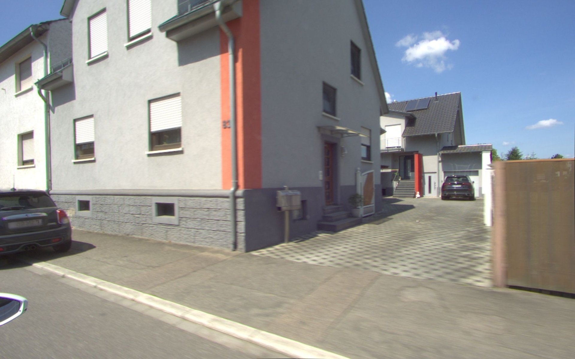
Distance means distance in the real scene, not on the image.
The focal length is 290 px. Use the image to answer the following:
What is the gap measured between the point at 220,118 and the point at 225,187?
4.75ft

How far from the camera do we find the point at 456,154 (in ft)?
79.4

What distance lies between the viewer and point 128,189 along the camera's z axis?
8144 millimetres

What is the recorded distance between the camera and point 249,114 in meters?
6.22

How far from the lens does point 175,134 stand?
25.0 ft

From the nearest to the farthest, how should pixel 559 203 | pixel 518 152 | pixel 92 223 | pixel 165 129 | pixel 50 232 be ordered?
pixel 559 203, pixel 50 232, pixel 165 129, pixel 92 223, pixel 518 152

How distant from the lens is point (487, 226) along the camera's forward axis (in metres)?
8.89

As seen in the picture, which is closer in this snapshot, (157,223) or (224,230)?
(224,230)

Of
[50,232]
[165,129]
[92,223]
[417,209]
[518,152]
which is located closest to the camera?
[50,232]

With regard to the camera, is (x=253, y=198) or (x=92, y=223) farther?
(x=92, y=223)

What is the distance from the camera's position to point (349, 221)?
9.00 metres

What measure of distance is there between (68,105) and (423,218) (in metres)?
13.0

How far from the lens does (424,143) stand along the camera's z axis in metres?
25.6

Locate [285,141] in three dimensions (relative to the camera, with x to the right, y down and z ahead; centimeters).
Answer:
(-6, -103, 726)

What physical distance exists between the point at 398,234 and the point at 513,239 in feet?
13.0

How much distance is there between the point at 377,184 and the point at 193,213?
876 centimetres

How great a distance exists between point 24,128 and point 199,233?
10.8 meters

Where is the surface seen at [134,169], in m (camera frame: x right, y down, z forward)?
(-4.17, -0.41, 8.02)

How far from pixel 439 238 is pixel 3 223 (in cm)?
907

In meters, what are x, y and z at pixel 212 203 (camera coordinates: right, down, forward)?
(-1.65, 0.40, 6.46)

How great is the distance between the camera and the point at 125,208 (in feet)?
26.9

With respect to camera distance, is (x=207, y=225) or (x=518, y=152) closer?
(x=207, y=225)

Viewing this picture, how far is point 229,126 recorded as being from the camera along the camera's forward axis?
20.2ft
